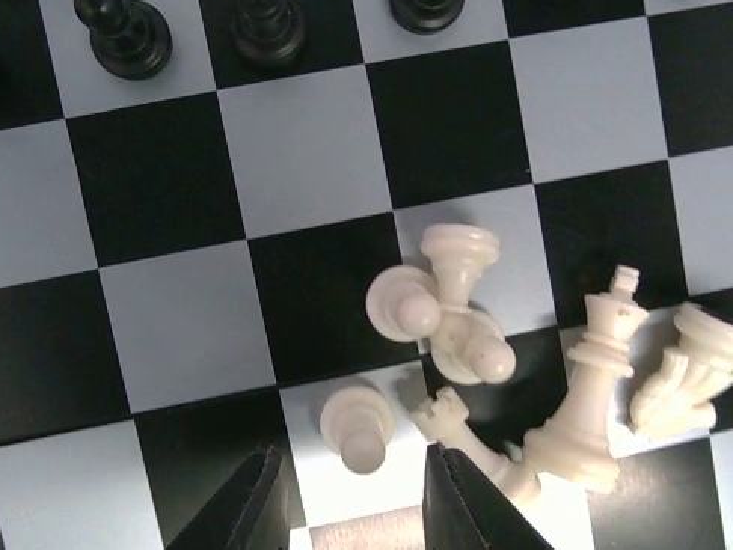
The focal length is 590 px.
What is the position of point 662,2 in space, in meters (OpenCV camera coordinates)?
(0.065, -0.060, 0.130)

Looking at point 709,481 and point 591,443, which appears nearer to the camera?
point 591,443

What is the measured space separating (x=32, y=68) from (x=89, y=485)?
0.089 m

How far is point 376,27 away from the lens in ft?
0.407

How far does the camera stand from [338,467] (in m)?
0.130

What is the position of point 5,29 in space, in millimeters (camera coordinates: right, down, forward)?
(-74, -50, 117)

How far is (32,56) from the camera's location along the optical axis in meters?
0.118

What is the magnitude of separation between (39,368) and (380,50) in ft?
0.323

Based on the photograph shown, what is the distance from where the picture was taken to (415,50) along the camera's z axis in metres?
0.125

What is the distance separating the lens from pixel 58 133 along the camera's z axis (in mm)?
120

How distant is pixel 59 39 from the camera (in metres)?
0.118

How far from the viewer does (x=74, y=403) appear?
12.4 centimetres

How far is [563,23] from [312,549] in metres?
0.128

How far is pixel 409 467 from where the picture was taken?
13.1 centimetres

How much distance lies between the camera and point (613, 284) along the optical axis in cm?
12.5

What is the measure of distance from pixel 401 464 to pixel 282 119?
0.079 metres

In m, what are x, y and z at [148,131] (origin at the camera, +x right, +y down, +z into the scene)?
(-0.045, -0.030, 0.121)

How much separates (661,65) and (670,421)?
78mm

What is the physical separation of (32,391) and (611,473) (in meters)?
0.120
